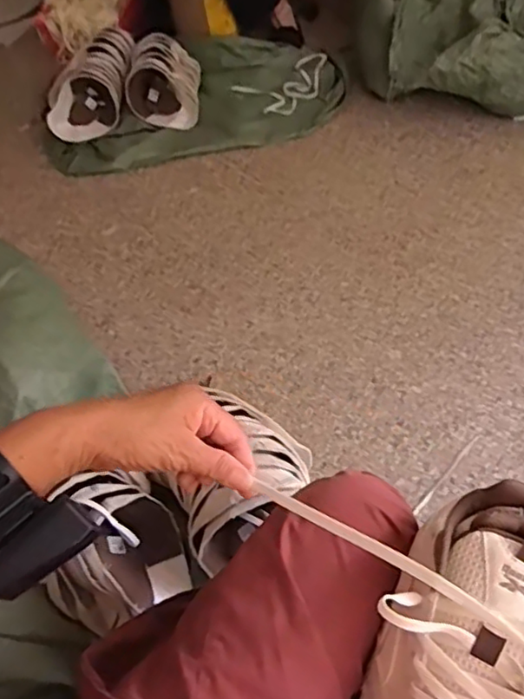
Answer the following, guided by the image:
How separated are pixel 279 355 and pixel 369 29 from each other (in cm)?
98.2

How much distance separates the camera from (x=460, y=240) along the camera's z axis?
4.262 ft

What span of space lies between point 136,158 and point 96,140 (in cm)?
14.6

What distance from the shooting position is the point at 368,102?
1649 millimetres

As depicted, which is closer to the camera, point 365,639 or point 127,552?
point 365,639

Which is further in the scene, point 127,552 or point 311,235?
point 311,235

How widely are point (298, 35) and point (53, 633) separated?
5.892ft

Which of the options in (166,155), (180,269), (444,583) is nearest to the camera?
(444,583)

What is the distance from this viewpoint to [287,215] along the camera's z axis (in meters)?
1.42

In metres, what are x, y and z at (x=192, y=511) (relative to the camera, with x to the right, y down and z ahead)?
(-0.093, 0.219, 0.807)

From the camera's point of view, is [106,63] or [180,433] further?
[106,63]

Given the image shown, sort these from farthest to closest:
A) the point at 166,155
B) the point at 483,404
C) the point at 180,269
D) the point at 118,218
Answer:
the point at 166,155, the point at 118,218, the point at 180,269, the point at 483,404

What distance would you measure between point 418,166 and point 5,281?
992 mm

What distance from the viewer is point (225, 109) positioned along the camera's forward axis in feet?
5.68

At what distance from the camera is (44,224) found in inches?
57.52

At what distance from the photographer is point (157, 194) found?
1.51m

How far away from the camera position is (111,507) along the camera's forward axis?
78.4 cm

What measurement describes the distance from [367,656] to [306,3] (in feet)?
6.83

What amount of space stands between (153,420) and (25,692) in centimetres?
51.5

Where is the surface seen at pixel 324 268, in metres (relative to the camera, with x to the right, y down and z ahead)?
(0.130, -0.162, 1.287)

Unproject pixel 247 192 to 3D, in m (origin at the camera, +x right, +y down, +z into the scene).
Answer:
(-0.031, -0.362, 1.493)

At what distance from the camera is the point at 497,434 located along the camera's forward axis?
972 mm

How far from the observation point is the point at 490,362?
3.517 feet
